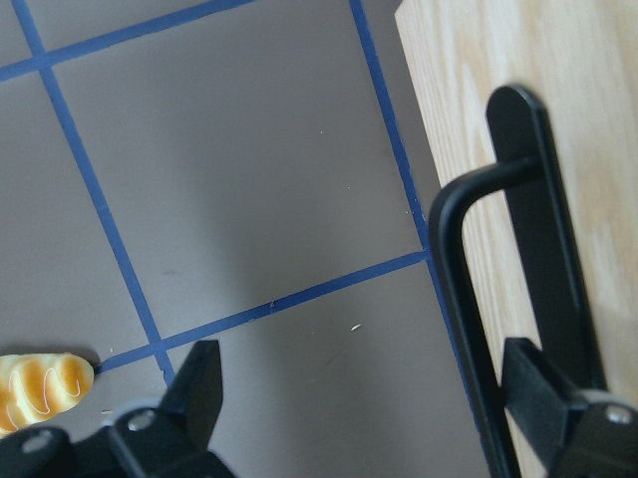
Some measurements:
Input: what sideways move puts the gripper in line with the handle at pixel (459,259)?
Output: Right by 2.8cm.
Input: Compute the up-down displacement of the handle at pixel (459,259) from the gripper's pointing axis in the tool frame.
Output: Up by 3.5cm.
